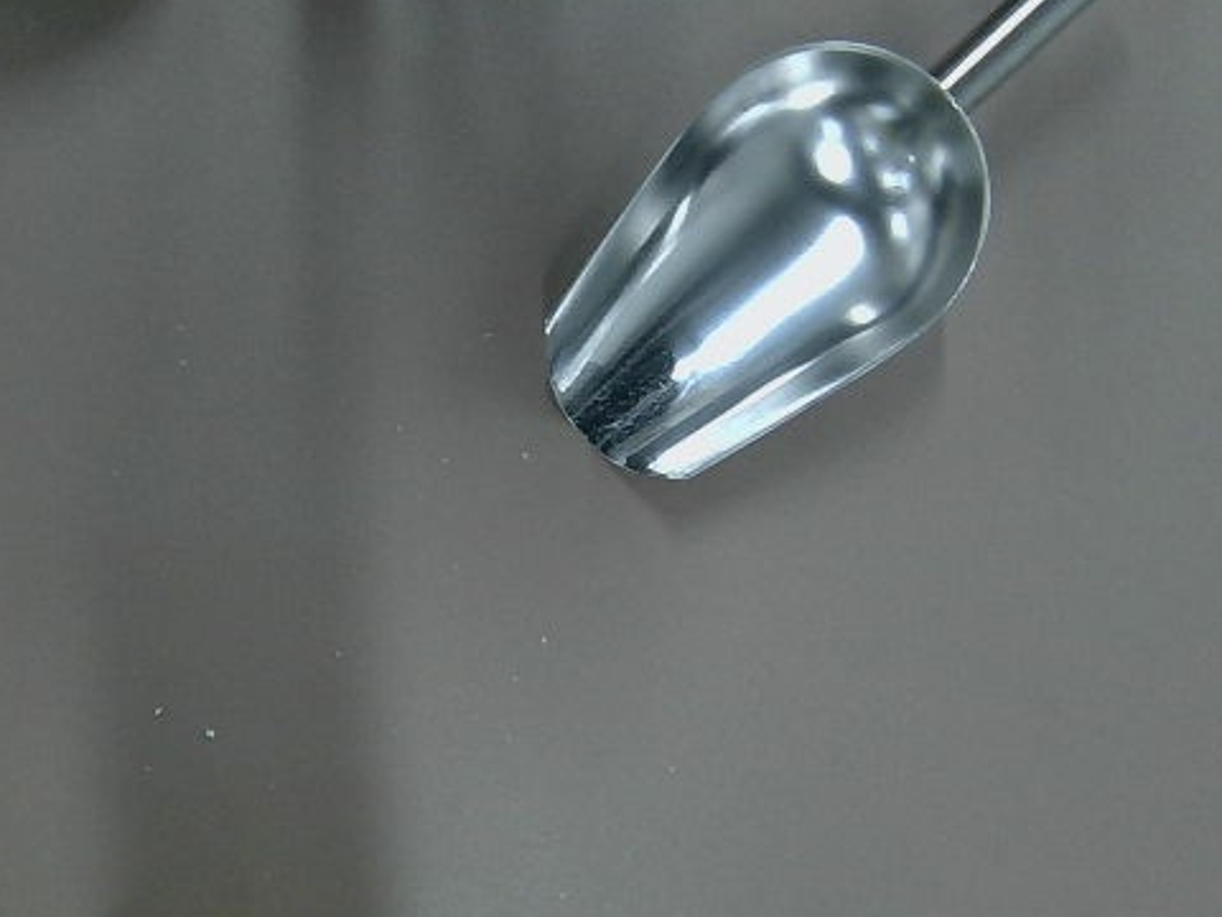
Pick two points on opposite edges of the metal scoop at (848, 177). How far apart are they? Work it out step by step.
Actual span ≈ 9.1 cm
Endpoints: (747, 76), (958, 287)
Span in pixels = √((958 - 747)² + (287 - 76)²) = 298 px
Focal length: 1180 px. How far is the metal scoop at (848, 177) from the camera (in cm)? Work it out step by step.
Distance from the camera = focal length · actual span / span in pixels = 1180 · 9.1 / 298 = 36.0 cm
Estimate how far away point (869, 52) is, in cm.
35.5
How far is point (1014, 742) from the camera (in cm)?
39.4
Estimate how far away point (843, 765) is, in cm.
39.6
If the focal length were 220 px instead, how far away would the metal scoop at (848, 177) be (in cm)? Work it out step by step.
Distance from the camera = focal length · actual span / span in pixels = 220 · 9.1 / 298 = 6.7 cm
